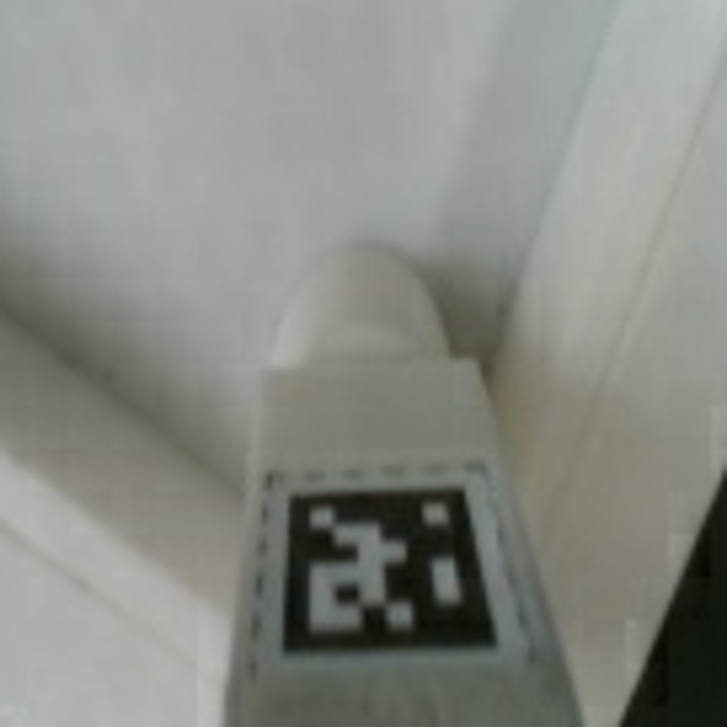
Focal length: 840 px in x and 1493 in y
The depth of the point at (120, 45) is 5.4 inches.
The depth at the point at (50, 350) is 5.7 inches.
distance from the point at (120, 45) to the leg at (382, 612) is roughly 3.3 inches
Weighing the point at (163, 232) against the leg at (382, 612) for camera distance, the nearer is the leg at (382, 612).
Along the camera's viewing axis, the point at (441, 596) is 3.1 inches out.
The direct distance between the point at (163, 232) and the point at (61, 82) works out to 0.8 inches.
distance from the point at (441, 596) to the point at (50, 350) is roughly 3.6 inches
